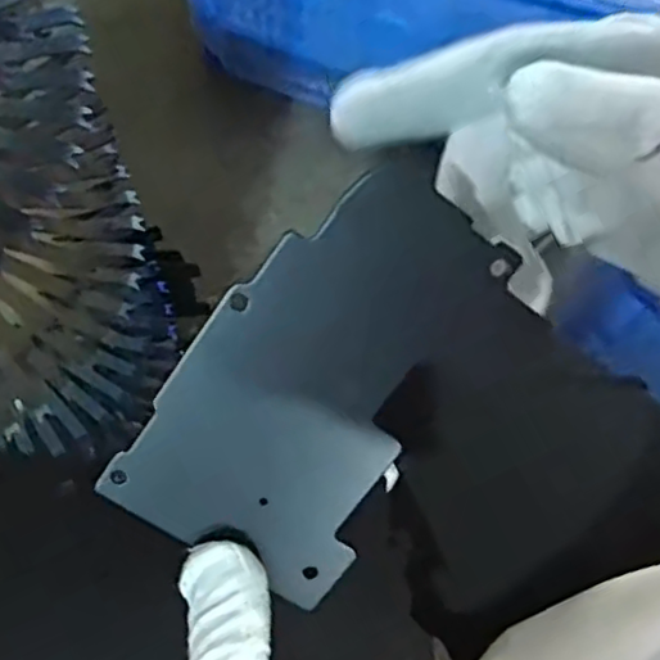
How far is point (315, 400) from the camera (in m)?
0.20
